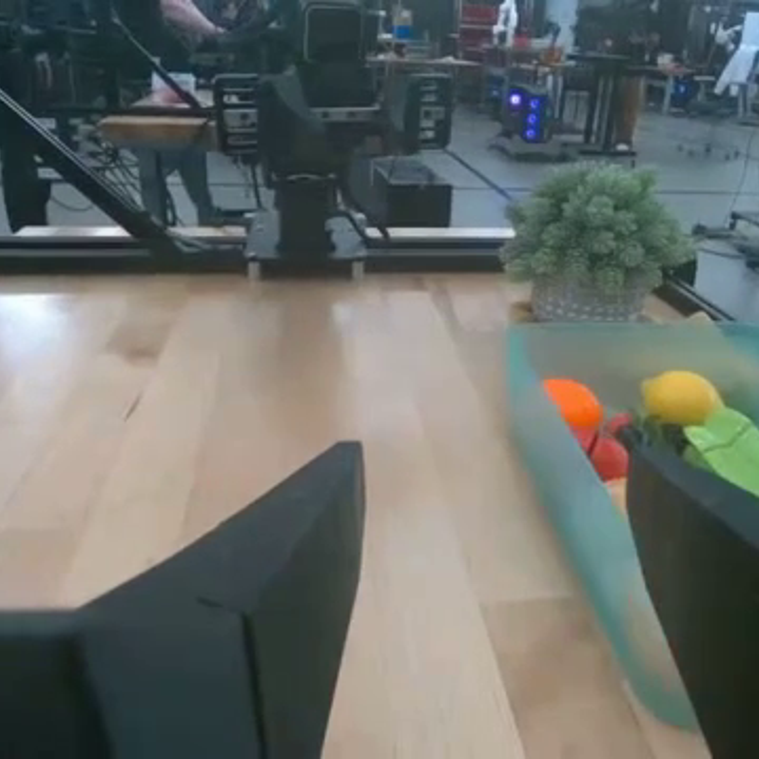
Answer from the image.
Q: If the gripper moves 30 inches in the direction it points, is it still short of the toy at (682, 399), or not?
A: no
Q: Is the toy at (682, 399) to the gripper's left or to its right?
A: right
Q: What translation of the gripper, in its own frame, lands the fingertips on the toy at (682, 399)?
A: right by 6.1 inches, down by 4.5 inches and forward by 12.2 inches
